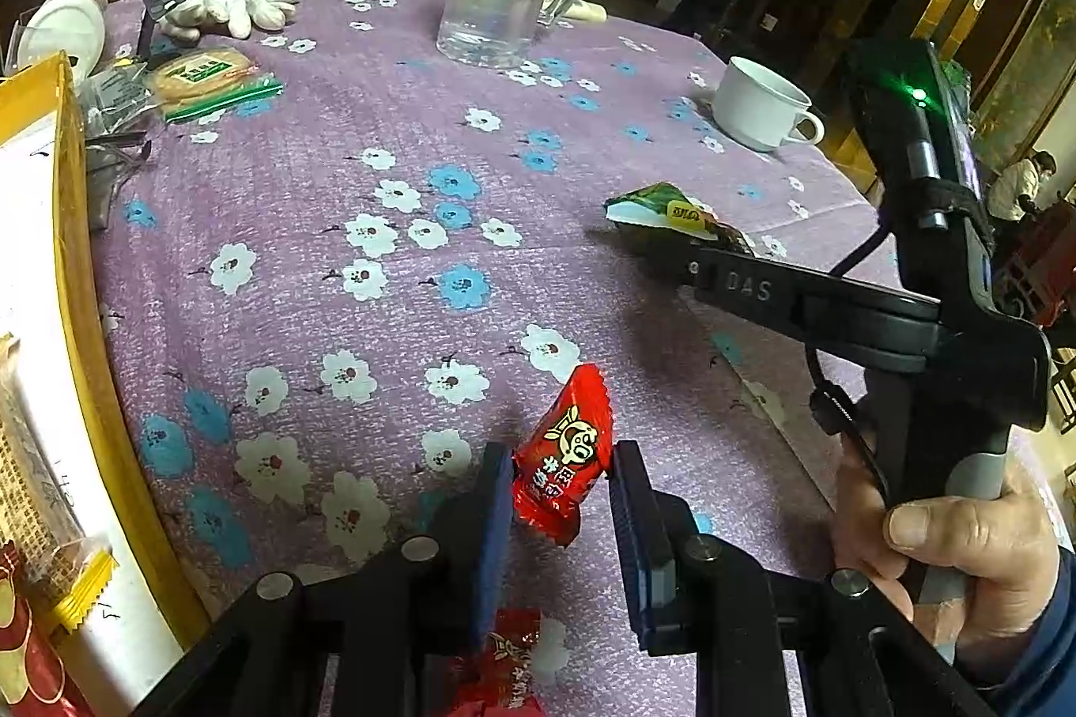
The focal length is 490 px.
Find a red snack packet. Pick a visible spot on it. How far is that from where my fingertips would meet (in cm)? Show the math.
Where the fingertips would meet: at (558, 456), depth: about 13.1 cm
Red snack packet: at (566, 454), depth: about 11.2 cm
Ahead = object depth - fingertip depth = 11.2 - 13.1 = -1.9 cm
Right of the fingertips: about 0.2 cm
Down from the fingertips: about -0.5 cm
Distance = sqrt(ahead^2 + right^2 + down^2) = sqrt((-1.9)^2 + 0.2^2 + (-0.5)^2) = 2.0 cm
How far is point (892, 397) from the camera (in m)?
0.115
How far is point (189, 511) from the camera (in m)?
0.102
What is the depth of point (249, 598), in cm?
6.0
